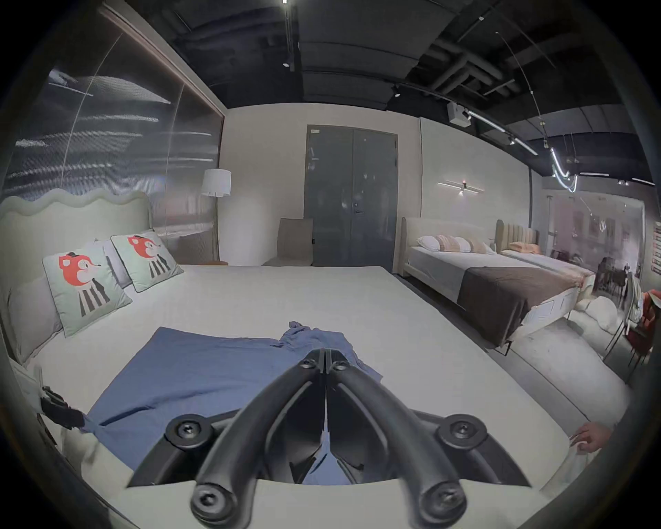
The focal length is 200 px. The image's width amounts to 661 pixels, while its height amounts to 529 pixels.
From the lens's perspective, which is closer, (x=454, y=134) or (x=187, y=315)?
(x=187, y=315)

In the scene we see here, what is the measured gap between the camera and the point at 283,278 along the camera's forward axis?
1111 mm

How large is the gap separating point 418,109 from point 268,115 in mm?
2588

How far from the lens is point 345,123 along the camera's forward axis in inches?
99.59

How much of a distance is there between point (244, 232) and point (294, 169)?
1190 mm

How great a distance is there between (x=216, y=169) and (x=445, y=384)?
8.350 ft

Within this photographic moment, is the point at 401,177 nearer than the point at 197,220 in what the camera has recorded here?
No

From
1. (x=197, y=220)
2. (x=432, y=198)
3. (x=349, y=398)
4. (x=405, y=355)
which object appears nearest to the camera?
(x=349, y=398)

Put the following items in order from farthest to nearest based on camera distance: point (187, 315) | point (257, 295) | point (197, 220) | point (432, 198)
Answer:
1. point (432, 198)
2. point (197, 220)
3. point (257, 295)
4. point (187, 315)

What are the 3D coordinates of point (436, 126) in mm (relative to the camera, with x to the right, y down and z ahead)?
(1903, -2506, 2595)

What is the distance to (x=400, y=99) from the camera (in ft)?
8.075

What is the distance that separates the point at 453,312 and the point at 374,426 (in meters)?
2.056

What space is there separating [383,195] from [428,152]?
3.875ft

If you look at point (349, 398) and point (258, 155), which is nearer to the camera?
point (349, 398)

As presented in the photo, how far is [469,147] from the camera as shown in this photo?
2714 mm

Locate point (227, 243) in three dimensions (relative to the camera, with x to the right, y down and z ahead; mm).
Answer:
(-1577, -341, 2719)

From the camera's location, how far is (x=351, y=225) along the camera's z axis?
2.929 m

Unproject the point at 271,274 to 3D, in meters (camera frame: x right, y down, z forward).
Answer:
(-0.370, 0.054, 1.182)

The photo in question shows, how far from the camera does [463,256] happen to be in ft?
6.894

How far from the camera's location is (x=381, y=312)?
2.370 ft

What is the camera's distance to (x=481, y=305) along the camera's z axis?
4.245 feet

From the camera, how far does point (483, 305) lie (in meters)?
1.273

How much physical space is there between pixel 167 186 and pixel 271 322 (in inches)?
77.96
